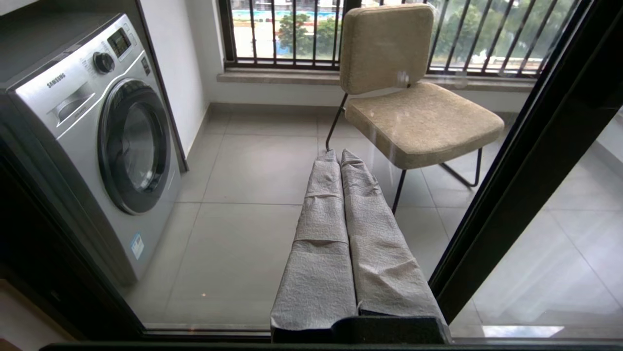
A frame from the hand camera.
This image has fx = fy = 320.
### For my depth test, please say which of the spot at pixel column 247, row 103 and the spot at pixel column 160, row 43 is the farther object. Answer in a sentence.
Comparing how far the spot at pixel column 247, row 103 and the spot at pixel column 160, row 43 are from the camera, the farther is the spot at pixel column 247, row 103.

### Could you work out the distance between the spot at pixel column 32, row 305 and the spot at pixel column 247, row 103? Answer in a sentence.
From the spot at pixel column 32, row 305 to the spot at pixel column 247, row 103 it is 5.1 ft.

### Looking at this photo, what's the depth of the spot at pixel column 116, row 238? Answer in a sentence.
The spot at pixel column 116, row 238 sits 3.3 ft from the camera.

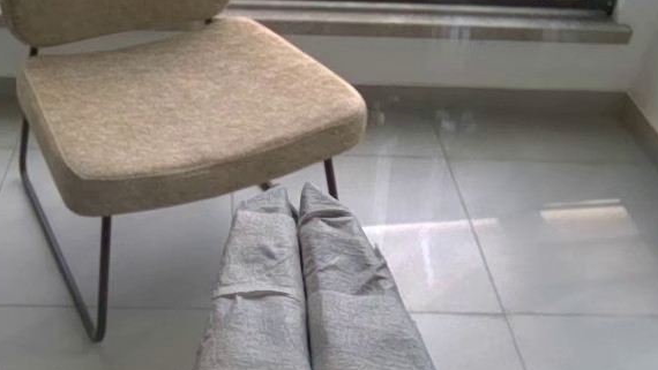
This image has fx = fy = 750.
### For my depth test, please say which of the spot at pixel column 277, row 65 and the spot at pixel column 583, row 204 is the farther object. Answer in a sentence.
Comparing how far the spot at pixel column 277, row 65 and the spot at pixel column 583, row 204 are from the camera, the farther is the spot at pixel column 583, row 204.

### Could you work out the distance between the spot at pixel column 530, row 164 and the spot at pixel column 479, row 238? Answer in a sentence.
From the spot at pixel column 530, row 164 to the spot at pixel column 479, row 238 it is 1.1 ft.

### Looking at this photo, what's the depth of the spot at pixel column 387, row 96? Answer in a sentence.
The spot at pixel column 387, row 96 sits 7.1 ft from the camera.

